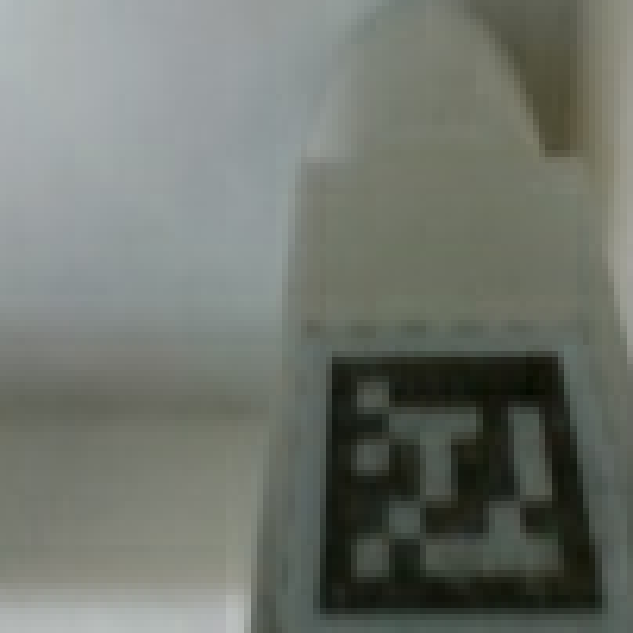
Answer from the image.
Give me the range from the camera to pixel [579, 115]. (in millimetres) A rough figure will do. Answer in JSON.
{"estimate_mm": 128}
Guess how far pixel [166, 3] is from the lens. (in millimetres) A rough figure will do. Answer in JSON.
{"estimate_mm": 132}
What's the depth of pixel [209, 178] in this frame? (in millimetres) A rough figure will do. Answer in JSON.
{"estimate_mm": 138}
